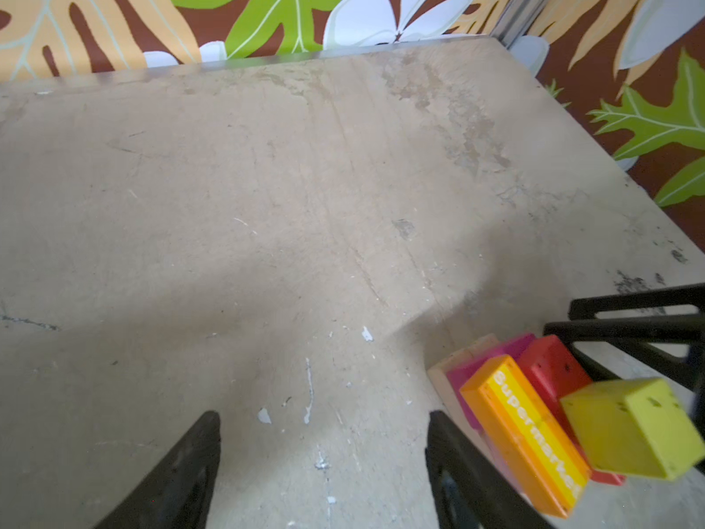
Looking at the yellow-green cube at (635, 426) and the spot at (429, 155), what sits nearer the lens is the yellow-green cube at (635, 426).
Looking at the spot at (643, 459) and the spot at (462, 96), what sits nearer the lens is the spot at (643, 459).
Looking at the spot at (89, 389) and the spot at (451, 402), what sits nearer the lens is the spot at (89, 389).
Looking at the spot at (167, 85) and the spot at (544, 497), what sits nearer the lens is the spot at (544, 497).
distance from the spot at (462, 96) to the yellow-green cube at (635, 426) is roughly 31.5 cm
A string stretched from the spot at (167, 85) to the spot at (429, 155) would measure 22.1 cm.
